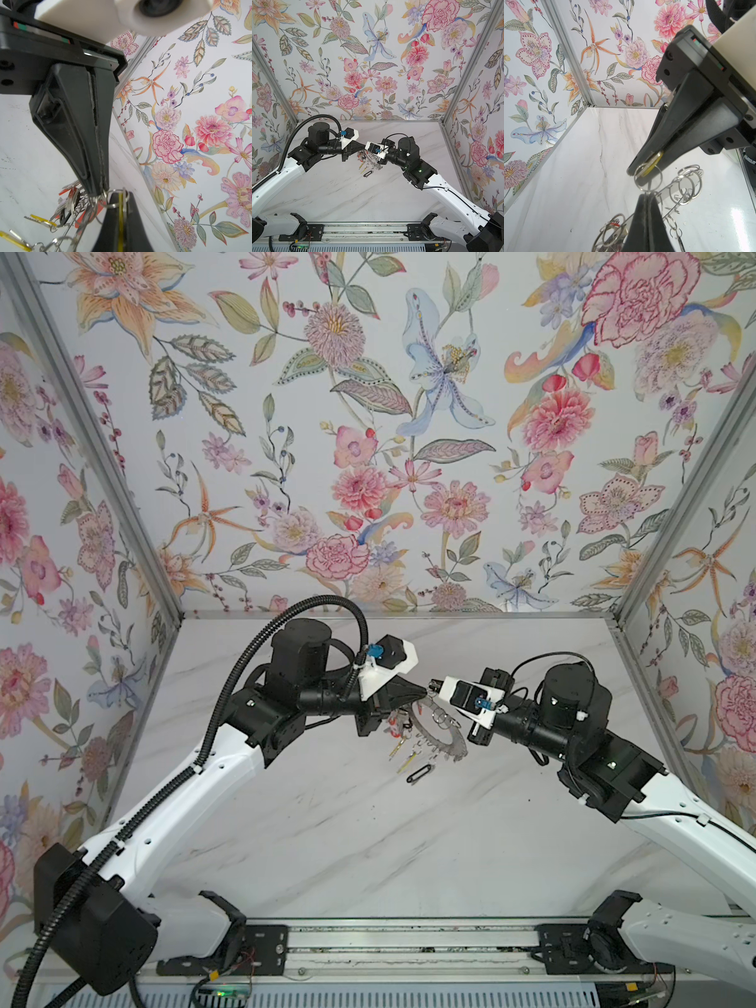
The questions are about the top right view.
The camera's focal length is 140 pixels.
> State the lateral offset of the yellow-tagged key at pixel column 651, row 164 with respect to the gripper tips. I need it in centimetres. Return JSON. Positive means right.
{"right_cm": 0.4}
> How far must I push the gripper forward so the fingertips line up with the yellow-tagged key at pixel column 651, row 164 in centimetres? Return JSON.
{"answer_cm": 0.9}
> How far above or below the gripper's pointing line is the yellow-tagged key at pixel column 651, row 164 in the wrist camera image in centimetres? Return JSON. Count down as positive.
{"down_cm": -2.5}
